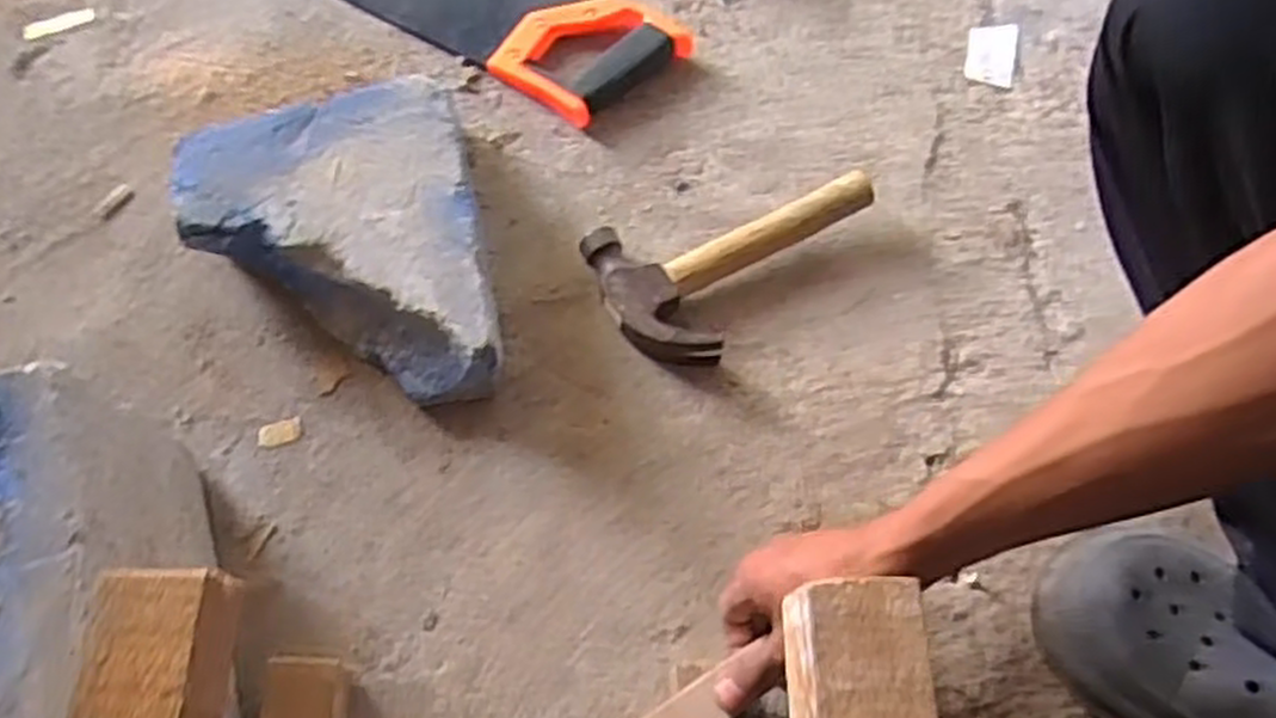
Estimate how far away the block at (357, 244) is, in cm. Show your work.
Edge pixels: (178, 236), (483, 236)
Physical span ≈ 21.8 cm
Span in pixels = 483 - 178 = 305 px
Focal length ≈ 930 px
Distance = focal length * physical span / span in pixels = 930 * 21.8 / 305 = 66.5 cm
